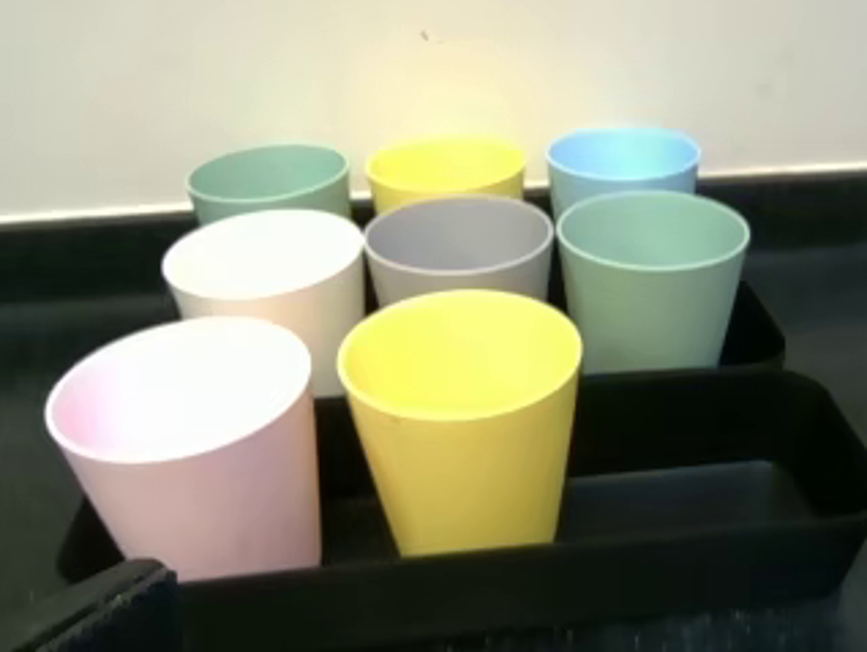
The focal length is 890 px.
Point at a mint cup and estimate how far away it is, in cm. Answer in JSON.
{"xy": [650, 244], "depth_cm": 38.6}
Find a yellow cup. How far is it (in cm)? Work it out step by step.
Pixel: (462, 358)
Edge pixels: (453, 293), (479, 546)
Apparent size = sqrt((479 - 453)^2 + (546 - 293)^2) = 254 px
Real size: about 8.6 cm
Distance from the camera = focal length * real size / apparent size = 890 * 8.6 / 254 = 30.1 cm
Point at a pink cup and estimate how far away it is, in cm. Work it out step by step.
Pixel: (178, 413)
Edge pixels: (170, 324), (198, 576)
Apparent size = sqrt((198 - 170)^2 + (576 - 324)^2) = 254 px
Real size: about 8.1 cm
Distance from the camera = focal length * real size / apparent size = 890 * 8.1 / 254 = 28.4 cm
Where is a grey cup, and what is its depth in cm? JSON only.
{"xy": [456, 244], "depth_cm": 38.8}
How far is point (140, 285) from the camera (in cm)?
47.1
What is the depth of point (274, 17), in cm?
42.5
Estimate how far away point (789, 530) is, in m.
0.280
